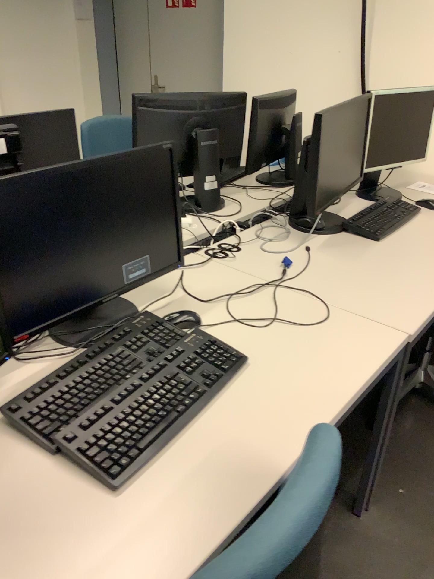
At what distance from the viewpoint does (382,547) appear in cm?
154

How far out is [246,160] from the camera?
7.67 feet

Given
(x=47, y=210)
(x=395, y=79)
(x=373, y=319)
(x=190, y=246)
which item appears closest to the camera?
(x=47, y=210)

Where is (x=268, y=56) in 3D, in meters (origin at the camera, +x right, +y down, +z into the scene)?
(0.33, -1.42, 3.04)

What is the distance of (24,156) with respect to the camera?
4.53 ft

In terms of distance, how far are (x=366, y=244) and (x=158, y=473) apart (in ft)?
4.14

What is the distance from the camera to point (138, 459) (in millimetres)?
893

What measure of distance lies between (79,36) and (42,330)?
12.4 ft

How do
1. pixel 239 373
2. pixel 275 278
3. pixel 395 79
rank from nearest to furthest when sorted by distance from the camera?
pixel 239 373 → pixel 275 278 → pixel 395 79

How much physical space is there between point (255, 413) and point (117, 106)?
13.0 ft

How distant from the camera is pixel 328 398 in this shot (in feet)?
3.54

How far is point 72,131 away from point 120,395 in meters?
0.90

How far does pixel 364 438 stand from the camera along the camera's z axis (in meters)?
1.93

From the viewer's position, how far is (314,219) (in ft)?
6.17

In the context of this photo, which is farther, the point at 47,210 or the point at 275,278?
the point at 275,278

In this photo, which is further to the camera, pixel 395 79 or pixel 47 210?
pixel 395 79

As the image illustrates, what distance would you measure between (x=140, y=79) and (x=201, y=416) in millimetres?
3699

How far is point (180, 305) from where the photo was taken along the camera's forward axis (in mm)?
1416

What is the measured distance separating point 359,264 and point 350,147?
619 millimetres

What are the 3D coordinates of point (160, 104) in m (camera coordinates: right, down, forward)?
(-0.23, -0.74, 1.99)

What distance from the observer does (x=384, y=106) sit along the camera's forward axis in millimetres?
2139

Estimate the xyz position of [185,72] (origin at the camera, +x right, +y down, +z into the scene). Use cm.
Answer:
(-24, -163, 375)

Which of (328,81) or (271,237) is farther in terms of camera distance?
(328,81)
